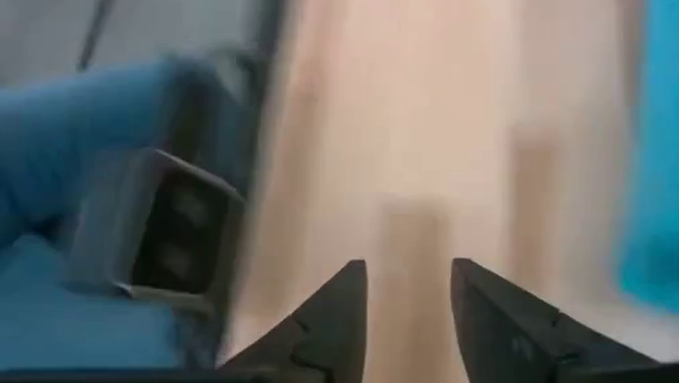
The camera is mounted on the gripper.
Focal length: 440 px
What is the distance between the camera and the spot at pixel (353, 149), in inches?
The depth is 6.7 inches.

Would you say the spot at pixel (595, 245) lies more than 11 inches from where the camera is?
no

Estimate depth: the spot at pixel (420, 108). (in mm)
Roughly 163 millimetres.

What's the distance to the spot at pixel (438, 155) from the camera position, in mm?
Depth: 155 millimetres.

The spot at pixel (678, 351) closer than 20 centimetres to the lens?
yes

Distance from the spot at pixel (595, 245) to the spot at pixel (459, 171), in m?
Looks like 0.048 metres.

